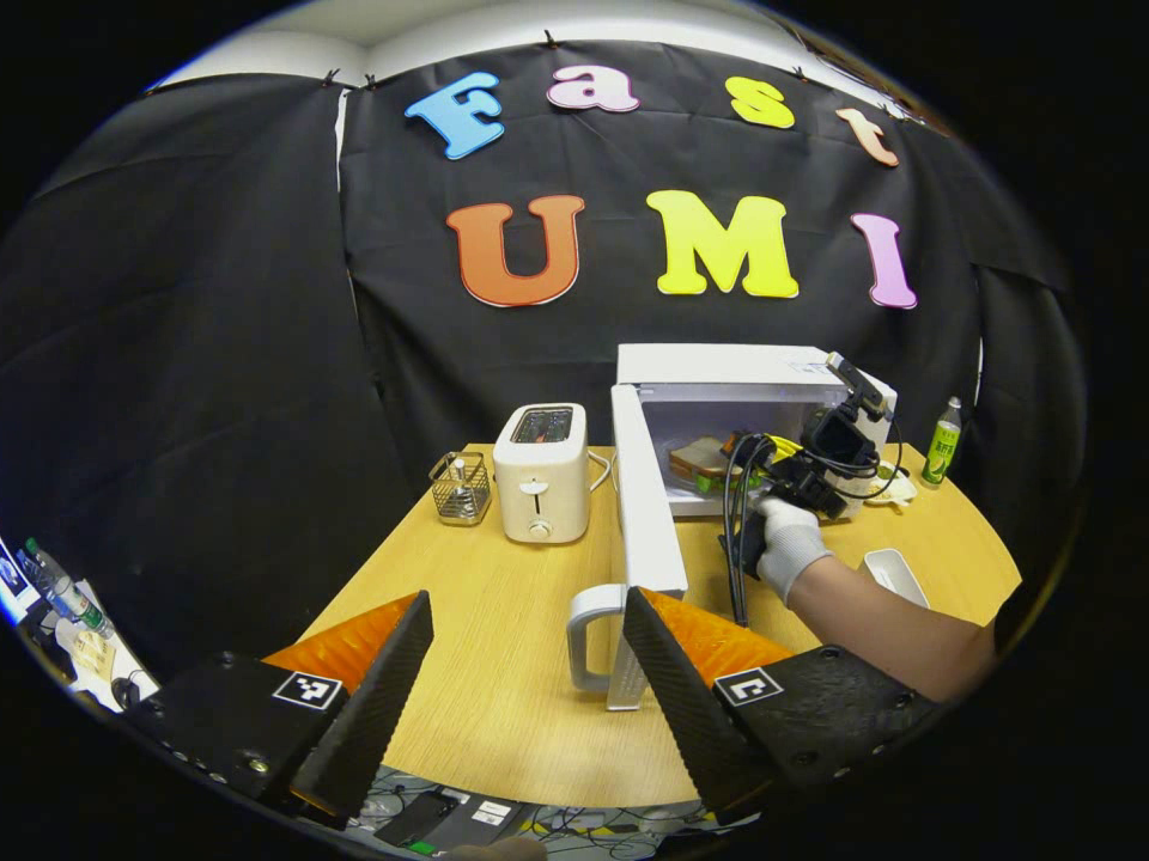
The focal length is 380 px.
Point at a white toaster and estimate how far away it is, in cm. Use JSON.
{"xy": [541, 444], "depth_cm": 49.0}
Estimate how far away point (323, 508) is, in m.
0.759
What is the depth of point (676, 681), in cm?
8.4
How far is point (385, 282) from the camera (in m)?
0.750
